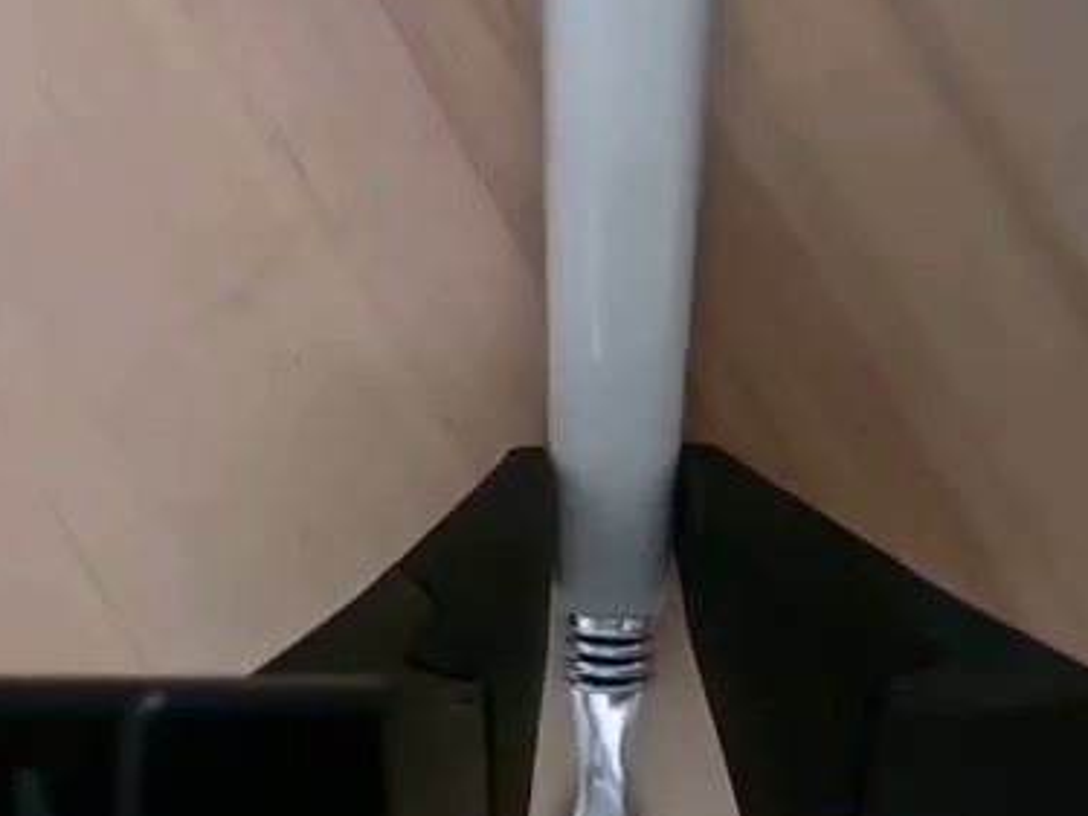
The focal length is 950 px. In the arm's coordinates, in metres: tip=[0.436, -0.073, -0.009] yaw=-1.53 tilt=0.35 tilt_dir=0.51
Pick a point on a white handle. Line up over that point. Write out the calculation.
White handle: pixel (616, 553)
Where the gripper would land: (623, 476)
Gap right in the image ≈ 0.000 m
Gap up in the image ≈ -0.006 m
Image right, in the arm's axes = (cos(yaw), sin(yaw)) = (cos(-1.53), sin(-1.53)) = (0.041, -0.999)
Image up, in the arm's axes = (-sin(yaw), cos(yaw)) = (0.999, 0.041)
Move = gap right · image right + gap up · image up = 0.000 · (0.041, -0.999) + (-0.006) · (0.999, 0.041) = (-0.006, 0.000) m
Goal = tip + move = (0.436, -0.073) + (-0.006, 0.000) = (0.430, -0.073) m
Length of the move = √((-0.006)² + 0.000²) = 0.006 m
Lined up to begin with (within 0.02 m)? 0.006 < 0.02, so yes
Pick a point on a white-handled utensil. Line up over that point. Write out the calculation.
White-handled utensil: pixel (628, 140)
Where the gripper would land: (623, 476)
Gap right in the image ≈ 0.001 m
Gap up in the image ≈ 0.036 m
Image right, in the arm's axes = (cos(yaw), sin(yaw)) = (cos(-1.53), sin(-1.53)) = (0.041, -0.999)
Image up, in the arm's axes = (-sin(yaw), cos(yaw)) = (0.999, 0.041)
Move = gap right · image right + gap up · image up = 0.001 · (0.041, -0.999) + 0.036 · (0.999, 0.041) = (0.036, 0.000) m
Goal = tip + move = (0.436, -0.073) + (0.036, 0.000) = (0.472, -0.073) m
Length of the move = √(0.036² + 0.000²) = 0.036 m
Lined up to begin with (within 0.02 m)? 0.036 ≥ 0.02, so no
